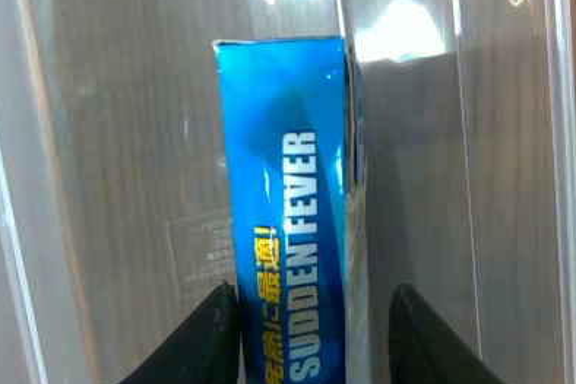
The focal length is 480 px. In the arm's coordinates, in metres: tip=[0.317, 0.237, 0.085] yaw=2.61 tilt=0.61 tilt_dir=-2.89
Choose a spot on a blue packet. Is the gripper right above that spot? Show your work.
Blue packet: pixel (287, 367)
Spot straight below the gripper: (204, 236)
Offset right in the image ≈ -0.011 m, after correcting for the viewing angle (in raw pixels, the point is right of the landing spot)
Offset up in the image ≈ -0.002 m
Image right, in the arm's axes = (cos(yaw), sin(yaw)) = (cos(2.61), sin(2.61)) = (-0.862, 0.507)
Image up, in the arm's axes = (-sin(yaw), cos(yaw)) = (-0.507, -0.862)
Move = offset right × image right + offset up × image up = -0.011 × (-0.862, 0.507) + (-0.002) × (-0.507, -0.862) = (0.010, -0.004) m
Target = tip + move = (0.317, 0.237) + (0.010, -0.004) = (0.327, 0.233) m
Distance to move = √(0.010² + (-0.004)²) = 0.011 m
Lined up (within 0.02 m)? 0.011 < 0.02, so yes
